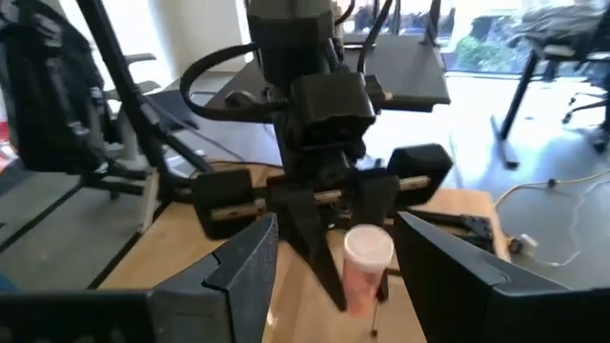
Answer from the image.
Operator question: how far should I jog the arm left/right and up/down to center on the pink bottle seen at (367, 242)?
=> 18 millimeters right; 34 millimeters down.
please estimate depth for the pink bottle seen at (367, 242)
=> 159 millimeters.
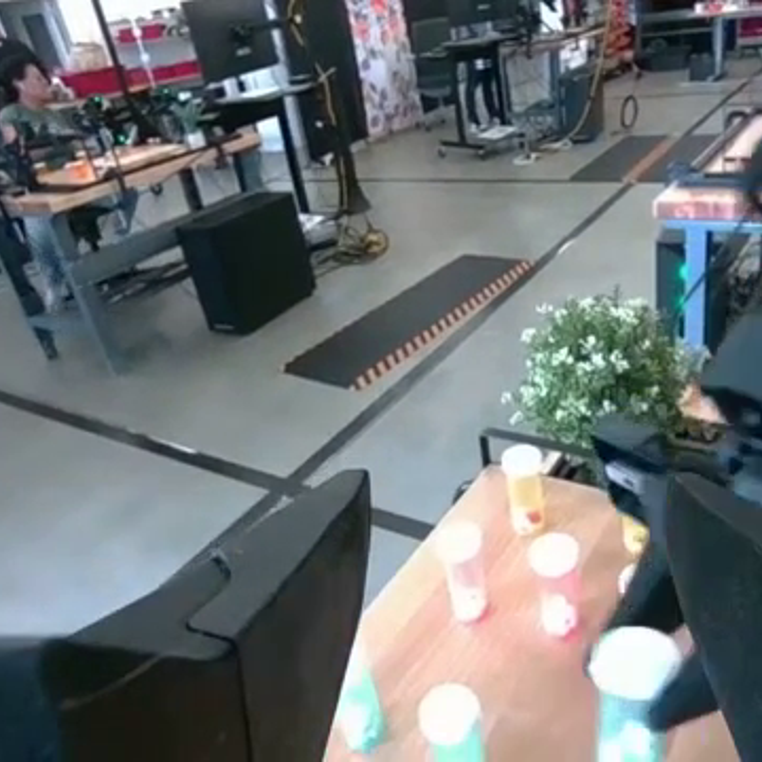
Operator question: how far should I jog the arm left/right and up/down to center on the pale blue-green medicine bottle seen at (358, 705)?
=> 68 millimeters left; 222 millimeters down.
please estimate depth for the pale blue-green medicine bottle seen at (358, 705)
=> 356 millimeters.
